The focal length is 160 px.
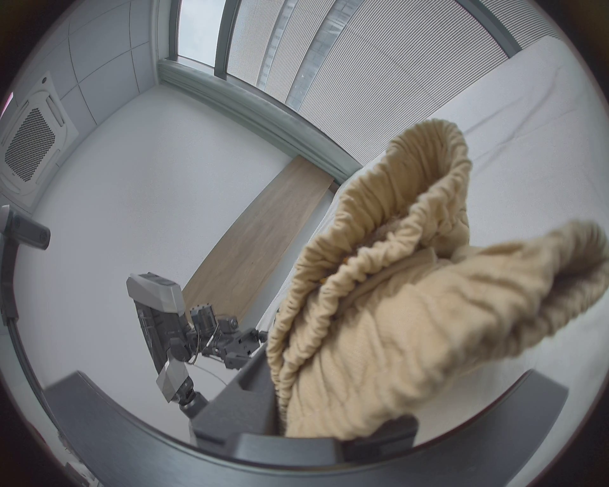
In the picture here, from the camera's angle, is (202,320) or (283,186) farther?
(283,186)

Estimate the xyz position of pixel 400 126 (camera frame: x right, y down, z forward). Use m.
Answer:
(0.617, -0.749, 0.817)

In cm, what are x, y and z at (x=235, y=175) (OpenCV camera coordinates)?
(-52.8, -52.6, 116.1)

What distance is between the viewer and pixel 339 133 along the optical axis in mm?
1105

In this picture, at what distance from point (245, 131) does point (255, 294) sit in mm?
1402

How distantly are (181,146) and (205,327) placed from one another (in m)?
1.408

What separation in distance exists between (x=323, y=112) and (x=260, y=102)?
0.502 m

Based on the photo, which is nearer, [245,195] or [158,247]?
[158,247]

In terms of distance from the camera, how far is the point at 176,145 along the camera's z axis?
98.7 centimetres

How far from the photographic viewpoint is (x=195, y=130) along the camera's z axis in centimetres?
107.9

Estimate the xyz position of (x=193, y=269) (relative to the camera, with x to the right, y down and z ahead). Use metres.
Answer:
(-0.685, 0.157, 0.907)

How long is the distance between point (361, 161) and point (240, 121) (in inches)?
45.08

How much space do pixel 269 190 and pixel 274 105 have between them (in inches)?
28.20

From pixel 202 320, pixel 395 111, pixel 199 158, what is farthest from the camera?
pixel 199 158

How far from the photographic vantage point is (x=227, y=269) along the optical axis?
3.077 feet

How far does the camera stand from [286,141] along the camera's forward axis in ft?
4.124

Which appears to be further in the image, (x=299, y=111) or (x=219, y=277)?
(x=299, y=111)

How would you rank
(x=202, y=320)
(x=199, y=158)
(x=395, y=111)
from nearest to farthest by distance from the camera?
(x=202, y=320)
(x=395, y=111)
(x=199, y=158)

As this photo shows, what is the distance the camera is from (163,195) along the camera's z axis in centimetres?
89.9

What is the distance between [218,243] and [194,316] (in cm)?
72.7

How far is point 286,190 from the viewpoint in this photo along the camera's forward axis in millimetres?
1211

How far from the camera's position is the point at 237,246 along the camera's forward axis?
3.249 feet

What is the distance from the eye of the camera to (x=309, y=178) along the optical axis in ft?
4.279
